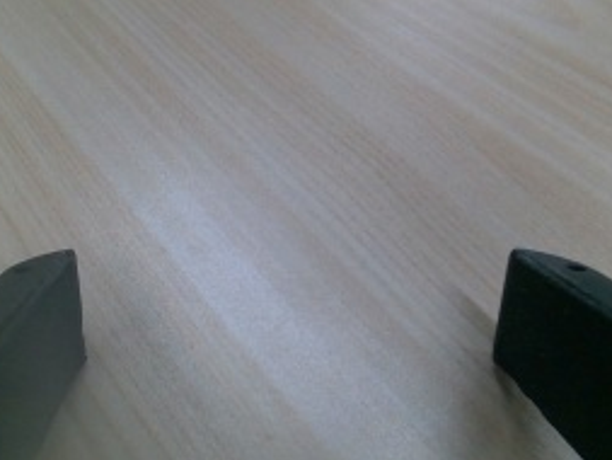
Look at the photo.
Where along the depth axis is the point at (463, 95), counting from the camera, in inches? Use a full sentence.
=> From the viewpoint of this photo, the point at (463, 95) is 5.6 in away.
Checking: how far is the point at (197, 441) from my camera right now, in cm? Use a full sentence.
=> The camera is separated from the point at (197, 441) by 9.2 cm.
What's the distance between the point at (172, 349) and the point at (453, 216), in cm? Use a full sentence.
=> The Euclidean distance from the point at (172, 349) to the point at (453, 216) measures 6.8 cm.
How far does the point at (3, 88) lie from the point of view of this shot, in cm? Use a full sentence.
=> From the lens, the point at (3, 88) is about 13.1 cm away.
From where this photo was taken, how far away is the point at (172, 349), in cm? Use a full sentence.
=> From the lens, the point at (172, 349) is about 10.0 cm away.
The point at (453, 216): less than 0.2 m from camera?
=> Yes
